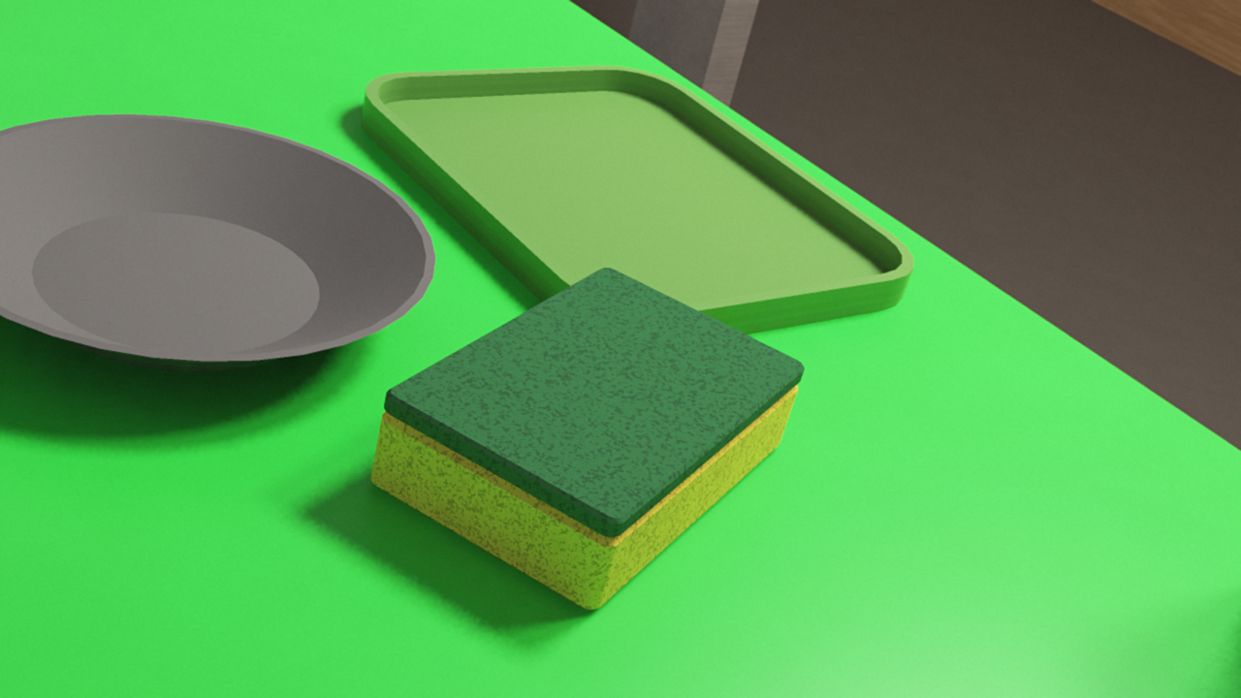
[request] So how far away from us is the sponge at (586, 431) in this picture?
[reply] 394 mm
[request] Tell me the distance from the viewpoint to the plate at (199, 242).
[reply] 482 mm
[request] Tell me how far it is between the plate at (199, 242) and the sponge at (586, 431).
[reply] 161 mm
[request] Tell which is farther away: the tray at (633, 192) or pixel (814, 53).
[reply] Pixel (814, 53)
